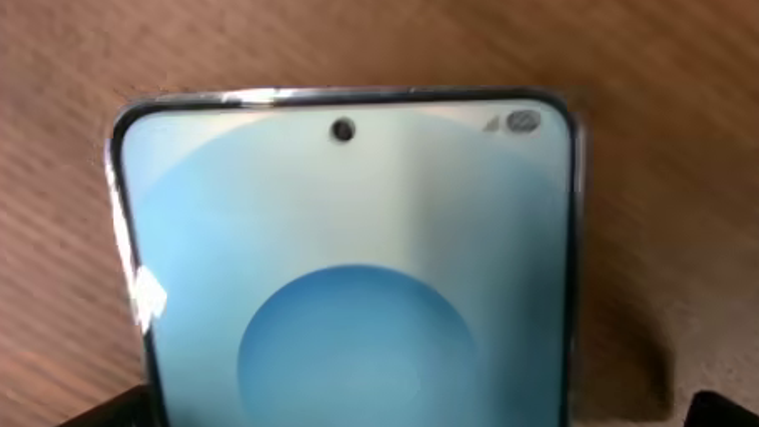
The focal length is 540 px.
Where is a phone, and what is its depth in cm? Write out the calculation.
Pixel: (346, 219)
Edge pixels: (134, 306), (574, 306)
Apparent size = 574 - 134 = 440 px
True size ≈ 7.7 cm
Depth = focal length * true size / apparent size = 540 * 7.7 / 440 = 9.4 cm
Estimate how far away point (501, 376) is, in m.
0.096
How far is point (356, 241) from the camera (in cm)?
8.8
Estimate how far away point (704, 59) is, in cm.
8.9
